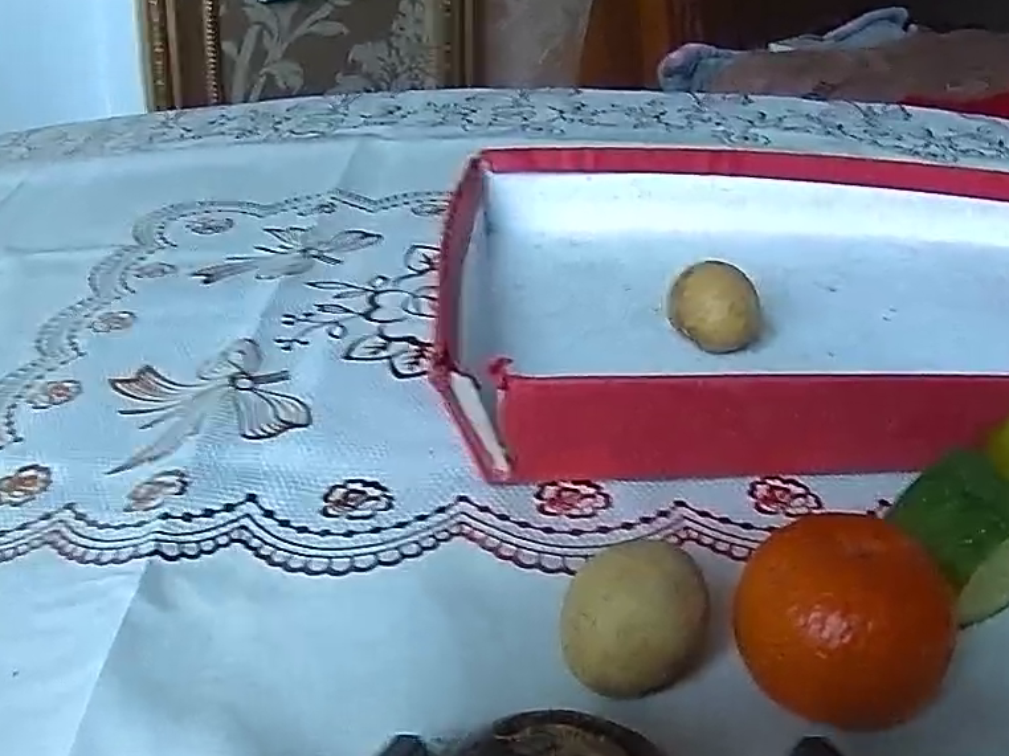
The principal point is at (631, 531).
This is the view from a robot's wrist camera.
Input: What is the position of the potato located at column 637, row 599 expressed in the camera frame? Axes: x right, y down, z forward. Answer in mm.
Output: (5, 14, 182)
